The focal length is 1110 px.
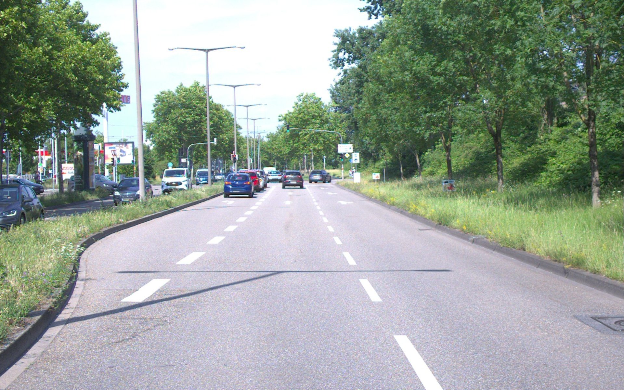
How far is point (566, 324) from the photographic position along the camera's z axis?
1152 cm

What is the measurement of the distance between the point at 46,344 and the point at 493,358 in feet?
12.9

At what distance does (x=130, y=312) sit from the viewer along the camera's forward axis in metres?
12.5

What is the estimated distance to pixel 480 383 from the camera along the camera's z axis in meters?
8.20

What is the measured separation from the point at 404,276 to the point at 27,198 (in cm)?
1646

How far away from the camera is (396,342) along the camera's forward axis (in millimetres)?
10213

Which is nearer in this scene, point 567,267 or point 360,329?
point 360,329

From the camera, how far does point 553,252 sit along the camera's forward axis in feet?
62.2

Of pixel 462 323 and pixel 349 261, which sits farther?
pixel 349 261

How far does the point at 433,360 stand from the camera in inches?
359

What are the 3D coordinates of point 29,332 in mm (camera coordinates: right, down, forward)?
(-2457, 1236, 9755)

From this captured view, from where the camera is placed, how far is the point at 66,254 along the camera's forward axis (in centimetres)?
1546

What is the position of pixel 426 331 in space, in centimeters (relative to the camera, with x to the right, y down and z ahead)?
(114, 137, 1094)

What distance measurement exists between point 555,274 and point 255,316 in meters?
7.06

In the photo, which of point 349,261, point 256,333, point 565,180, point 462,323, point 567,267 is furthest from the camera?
point 565,180

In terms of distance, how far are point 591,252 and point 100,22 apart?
58.9 m

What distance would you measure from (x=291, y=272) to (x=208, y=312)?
5.23m

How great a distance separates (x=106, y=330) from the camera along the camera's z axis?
10869mm

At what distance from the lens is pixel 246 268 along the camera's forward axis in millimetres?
18156

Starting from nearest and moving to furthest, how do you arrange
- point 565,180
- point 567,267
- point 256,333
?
1. point 256,333
2. point 567,267
3. point 565,180

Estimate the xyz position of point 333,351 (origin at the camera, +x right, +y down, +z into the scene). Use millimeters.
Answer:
(206, 1383, 9646)

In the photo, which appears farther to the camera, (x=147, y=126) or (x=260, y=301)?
(x=147, y=126)

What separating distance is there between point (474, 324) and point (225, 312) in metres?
2.89
